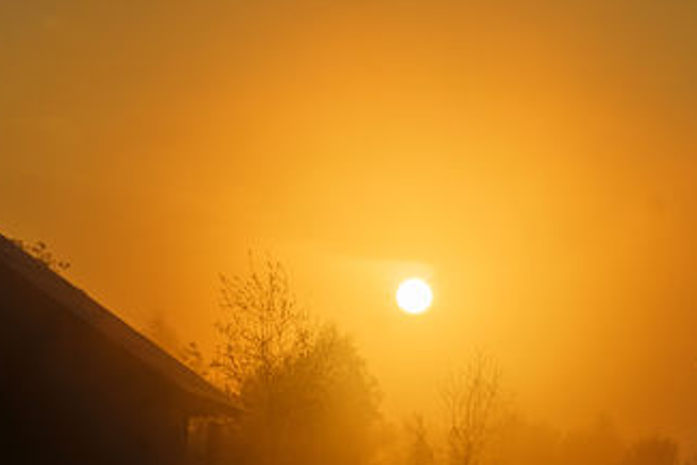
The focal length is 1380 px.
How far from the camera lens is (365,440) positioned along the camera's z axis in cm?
7605

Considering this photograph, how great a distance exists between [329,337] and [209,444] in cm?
2779

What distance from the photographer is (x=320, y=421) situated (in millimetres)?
55361

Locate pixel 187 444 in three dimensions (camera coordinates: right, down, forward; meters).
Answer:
(-3.83, 5.04, 32.55)

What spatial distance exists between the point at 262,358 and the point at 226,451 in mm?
6122

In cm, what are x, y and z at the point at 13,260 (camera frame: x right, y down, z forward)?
(-636, 53, 2578)

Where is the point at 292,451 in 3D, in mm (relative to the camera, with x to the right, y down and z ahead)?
(-2135, 8262, 52131)

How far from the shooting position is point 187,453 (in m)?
32.2

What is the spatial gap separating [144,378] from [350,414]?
2001 inches

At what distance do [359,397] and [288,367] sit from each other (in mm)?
27758

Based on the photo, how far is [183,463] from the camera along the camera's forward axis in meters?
30.3

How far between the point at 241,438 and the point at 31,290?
82.5ft

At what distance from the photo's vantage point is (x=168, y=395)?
25.3 metres

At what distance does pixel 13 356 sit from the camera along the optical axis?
2468 cm

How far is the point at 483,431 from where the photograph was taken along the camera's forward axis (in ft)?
238

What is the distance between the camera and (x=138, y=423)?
25401mm

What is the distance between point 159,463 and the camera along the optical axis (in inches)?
1048
